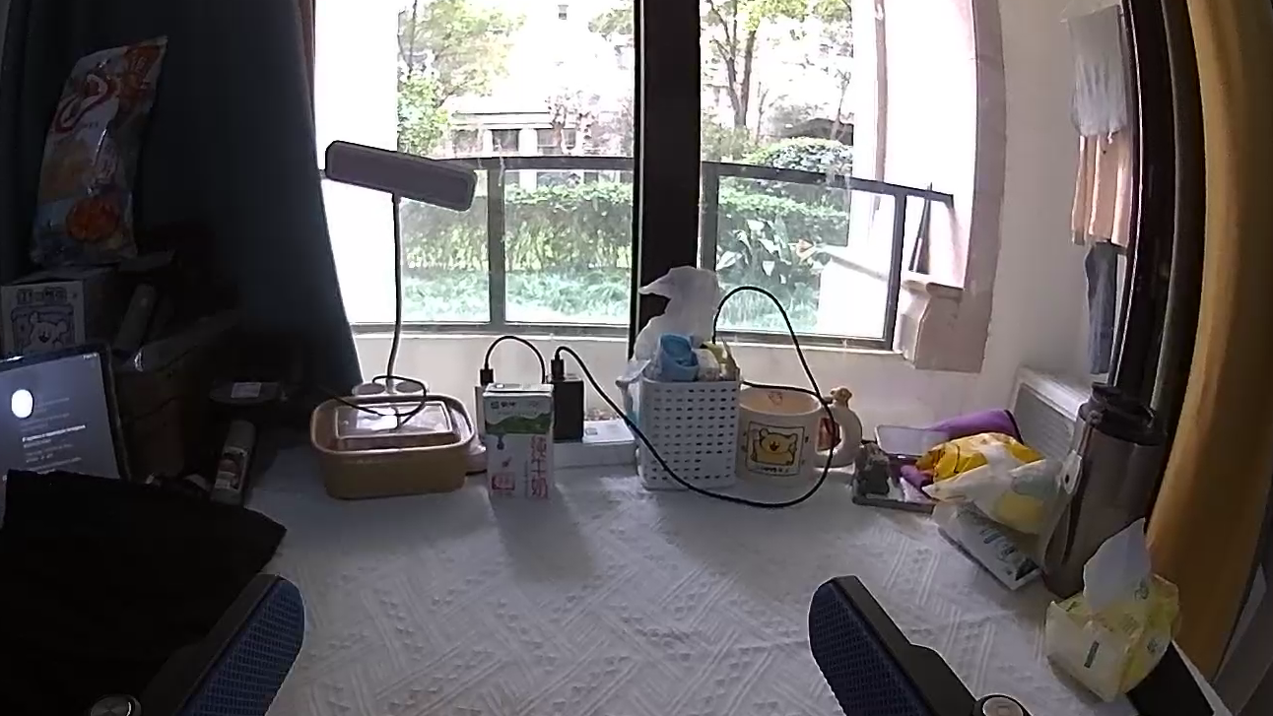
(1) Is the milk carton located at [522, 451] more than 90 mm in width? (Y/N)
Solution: N
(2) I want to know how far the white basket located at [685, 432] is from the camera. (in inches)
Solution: Close to 22.7 in.
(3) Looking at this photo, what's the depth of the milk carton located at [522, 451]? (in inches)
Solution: The depth is 22.5 in.
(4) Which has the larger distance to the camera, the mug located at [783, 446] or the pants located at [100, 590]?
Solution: The mug is further.
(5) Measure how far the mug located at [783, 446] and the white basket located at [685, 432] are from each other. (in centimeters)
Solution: 10.4 cm or so.
